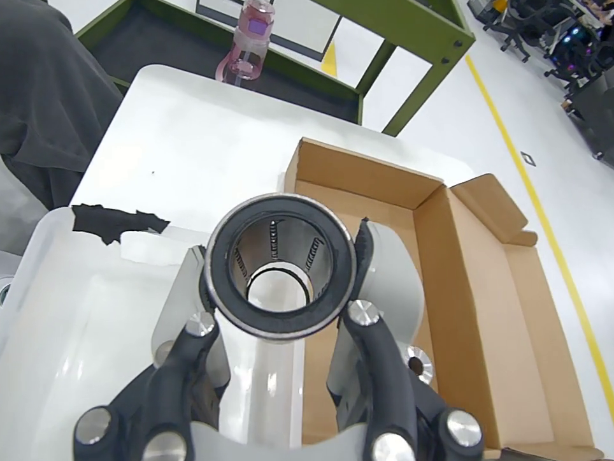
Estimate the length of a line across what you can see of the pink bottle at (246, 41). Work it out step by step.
Real span ≈ 7.3 cm
Opposite edges: (234, 37), (267, 50)
Apparent span = √((267 - 234)² + (50 - 37)²) = 35 px
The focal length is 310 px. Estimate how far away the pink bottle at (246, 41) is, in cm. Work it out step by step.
Depth = focal length · real span / apparent span = 310 · 7.3 / 35 = 64.7 cm
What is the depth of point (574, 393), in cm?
40.8
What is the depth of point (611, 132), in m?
2.493
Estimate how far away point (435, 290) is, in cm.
39.0
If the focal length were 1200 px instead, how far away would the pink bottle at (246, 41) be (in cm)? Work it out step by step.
Depth = focal length · real span / apparent span = 1200 · 7.3 / 35 = 250.3 cm
